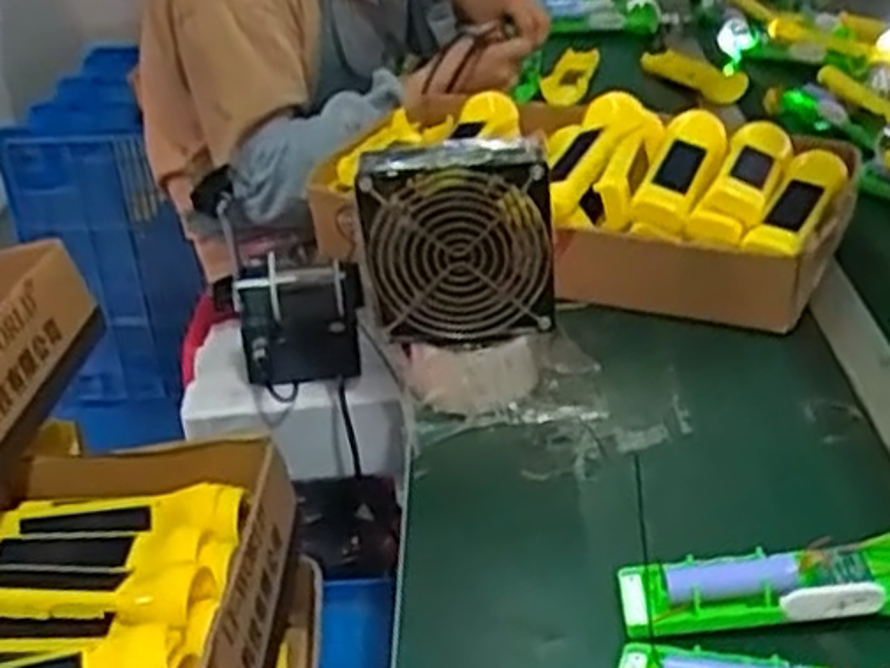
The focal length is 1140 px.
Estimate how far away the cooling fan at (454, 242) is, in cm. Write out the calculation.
Opposite edges: (454, 139), (454, 346)
Real span ~ 13.2 cm
Span in pixels = 346 - 139 = 207 px
Depth = focal length * real span / span in pixels = 1140 * 13.2 / 207 = 72.7 cm
